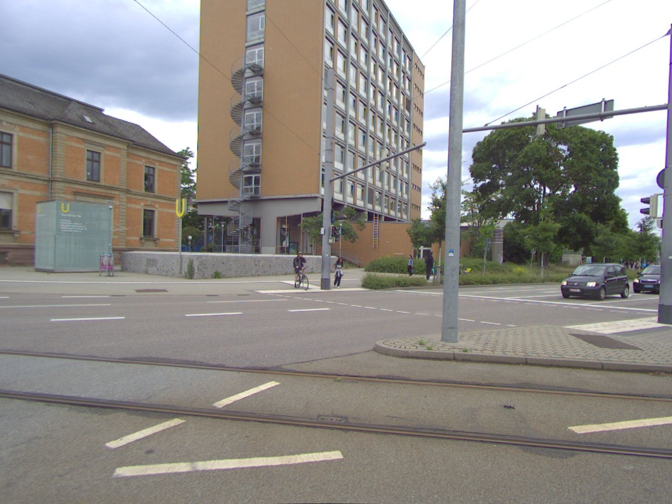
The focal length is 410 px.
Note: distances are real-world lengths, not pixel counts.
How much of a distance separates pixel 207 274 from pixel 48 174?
18387mm

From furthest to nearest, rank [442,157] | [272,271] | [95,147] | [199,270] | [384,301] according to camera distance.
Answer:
[95,147] → [272,271] → [199,270] → [384,301] → [442,157]

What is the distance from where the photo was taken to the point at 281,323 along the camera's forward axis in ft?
30.4

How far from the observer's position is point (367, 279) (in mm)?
22643

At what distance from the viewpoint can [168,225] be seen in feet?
139

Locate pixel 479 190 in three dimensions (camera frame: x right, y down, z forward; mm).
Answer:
(21371, -8742, 62183)

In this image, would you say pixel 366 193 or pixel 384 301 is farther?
pixel 366 193

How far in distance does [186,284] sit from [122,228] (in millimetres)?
22030

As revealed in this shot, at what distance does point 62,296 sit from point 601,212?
55.0m

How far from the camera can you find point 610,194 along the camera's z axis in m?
48.7

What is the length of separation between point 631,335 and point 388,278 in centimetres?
1508

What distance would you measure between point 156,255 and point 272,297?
13.4 meters

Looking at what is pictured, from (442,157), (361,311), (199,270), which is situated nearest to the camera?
(442,157)

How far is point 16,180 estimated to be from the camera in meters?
29.8

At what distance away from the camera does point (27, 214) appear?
30524 mm

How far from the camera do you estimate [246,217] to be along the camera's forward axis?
156 ft

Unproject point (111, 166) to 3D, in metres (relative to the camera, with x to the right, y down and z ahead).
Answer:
(-19.60, -7.18, 35.64)

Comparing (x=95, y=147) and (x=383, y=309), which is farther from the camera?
(x=95, y=147)

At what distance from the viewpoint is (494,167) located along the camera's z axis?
5907 centimetres

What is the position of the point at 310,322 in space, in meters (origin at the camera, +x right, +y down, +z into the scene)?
(-0.57, 1.52, 9.22)

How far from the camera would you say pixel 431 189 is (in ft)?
82.3

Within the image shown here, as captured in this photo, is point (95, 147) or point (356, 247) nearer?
point (95, 147)

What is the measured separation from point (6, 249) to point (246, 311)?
28.1 meters
